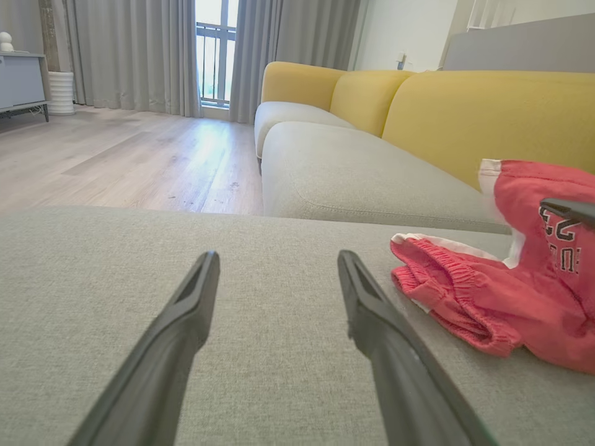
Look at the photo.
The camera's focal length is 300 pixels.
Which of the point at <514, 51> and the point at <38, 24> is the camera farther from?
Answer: The point at <38, 24>.
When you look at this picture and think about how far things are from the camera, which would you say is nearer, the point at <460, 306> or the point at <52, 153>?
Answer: The point at <460, 306>.
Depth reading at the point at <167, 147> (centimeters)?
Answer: 207 centimetres.
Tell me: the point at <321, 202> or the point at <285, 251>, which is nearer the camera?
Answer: The point at <285, 251>.
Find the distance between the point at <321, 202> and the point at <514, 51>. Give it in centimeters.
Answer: 122 centimetres.
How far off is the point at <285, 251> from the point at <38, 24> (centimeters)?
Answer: 335 centimetres.
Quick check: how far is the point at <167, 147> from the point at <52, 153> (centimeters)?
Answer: 67 centimetres.
